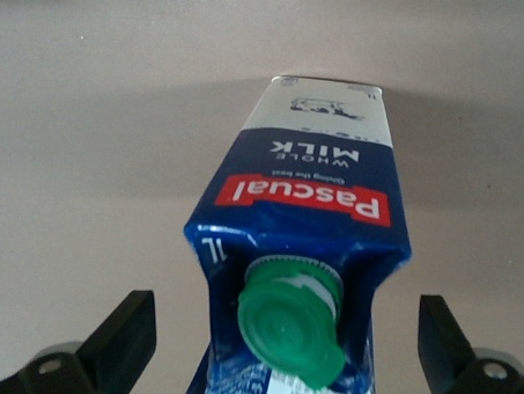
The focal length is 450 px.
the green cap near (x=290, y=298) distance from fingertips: 2 in
